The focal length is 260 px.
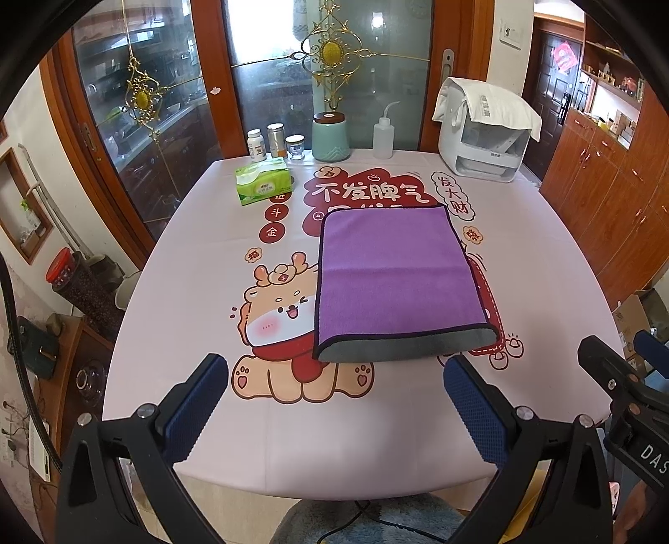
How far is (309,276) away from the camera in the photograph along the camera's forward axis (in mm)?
458

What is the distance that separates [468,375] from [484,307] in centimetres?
38.1

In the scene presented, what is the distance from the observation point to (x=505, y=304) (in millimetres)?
406

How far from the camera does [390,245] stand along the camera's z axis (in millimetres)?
491

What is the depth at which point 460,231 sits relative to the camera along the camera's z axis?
0.52 metres

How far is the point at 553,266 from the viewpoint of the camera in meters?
0.46

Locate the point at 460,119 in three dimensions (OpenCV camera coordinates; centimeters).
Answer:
(33.4, -42.7, 51.1)

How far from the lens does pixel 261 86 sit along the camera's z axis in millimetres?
603

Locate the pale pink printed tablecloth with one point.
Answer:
(201, 268)

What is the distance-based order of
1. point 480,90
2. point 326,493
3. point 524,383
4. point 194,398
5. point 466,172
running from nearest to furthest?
point 194,398
point 326,493
point 524,383
point 480,90
point 466,172

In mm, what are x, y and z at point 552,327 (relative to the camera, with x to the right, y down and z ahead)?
(437, 87, 368)

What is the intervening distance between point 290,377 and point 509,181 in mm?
854

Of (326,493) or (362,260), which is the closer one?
(326,493)

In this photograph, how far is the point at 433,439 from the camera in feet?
0.95

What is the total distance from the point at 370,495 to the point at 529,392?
0.980 ft

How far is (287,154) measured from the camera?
2.389 ft

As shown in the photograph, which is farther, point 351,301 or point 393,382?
point 351,301

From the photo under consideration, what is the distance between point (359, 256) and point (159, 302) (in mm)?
409

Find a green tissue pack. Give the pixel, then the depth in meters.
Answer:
(261, 182), 0.562 meters
